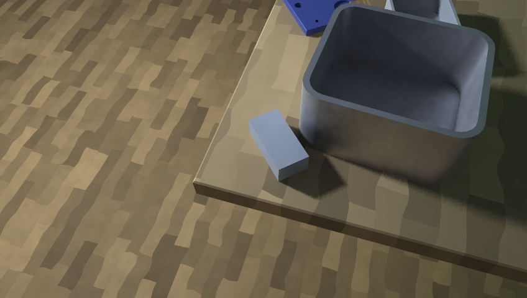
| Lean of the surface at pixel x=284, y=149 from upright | 90° |
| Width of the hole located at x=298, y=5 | 1.1cm |
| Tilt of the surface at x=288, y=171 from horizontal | 90° |
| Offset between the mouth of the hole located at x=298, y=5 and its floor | 0.5cm |
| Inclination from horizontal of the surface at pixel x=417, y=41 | 90° |
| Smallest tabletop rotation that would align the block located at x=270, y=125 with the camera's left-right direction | 64° |
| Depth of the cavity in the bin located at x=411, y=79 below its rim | 8.1cm |
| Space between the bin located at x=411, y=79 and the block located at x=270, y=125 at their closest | 1.2cm |
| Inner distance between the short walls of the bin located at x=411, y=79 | 16.2cm |
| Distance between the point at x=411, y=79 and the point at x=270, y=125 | 19.8cm |
